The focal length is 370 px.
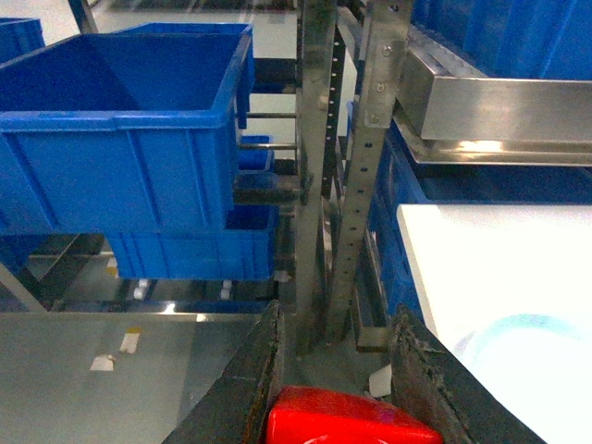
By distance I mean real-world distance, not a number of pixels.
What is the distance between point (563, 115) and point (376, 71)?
0.754 feet

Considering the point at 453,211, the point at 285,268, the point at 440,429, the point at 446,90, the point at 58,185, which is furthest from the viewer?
the point at 285,268

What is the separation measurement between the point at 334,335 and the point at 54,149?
2.789 feet

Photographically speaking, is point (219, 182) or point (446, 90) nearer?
point (446, 90)

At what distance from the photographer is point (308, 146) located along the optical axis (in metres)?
0.56

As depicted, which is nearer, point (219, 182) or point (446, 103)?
point (446, 103)

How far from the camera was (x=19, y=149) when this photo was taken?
0.41 m

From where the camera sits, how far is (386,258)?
83.1 cm

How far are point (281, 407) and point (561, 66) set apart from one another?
0.46 m

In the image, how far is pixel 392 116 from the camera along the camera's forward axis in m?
0.56

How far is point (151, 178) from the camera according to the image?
1.462 ft

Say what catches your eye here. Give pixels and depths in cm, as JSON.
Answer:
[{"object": "white table", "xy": [490, 277], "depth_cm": 43.2}, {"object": "red block", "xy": [350, 422], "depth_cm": 6.8}, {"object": "pale blue plate", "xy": [518, 342], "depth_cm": 36.9}]

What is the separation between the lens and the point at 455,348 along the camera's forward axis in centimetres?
36.7

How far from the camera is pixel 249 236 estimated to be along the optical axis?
2.967 feet

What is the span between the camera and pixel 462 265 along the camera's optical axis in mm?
443

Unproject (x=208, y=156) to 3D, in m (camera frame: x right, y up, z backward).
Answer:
(-0.109, 0.087, -0.437)

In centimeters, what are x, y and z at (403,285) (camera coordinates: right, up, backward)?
(19.5, -10.5, -70.3)

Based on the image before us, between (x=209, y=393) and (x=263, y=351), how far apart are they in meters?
0.01
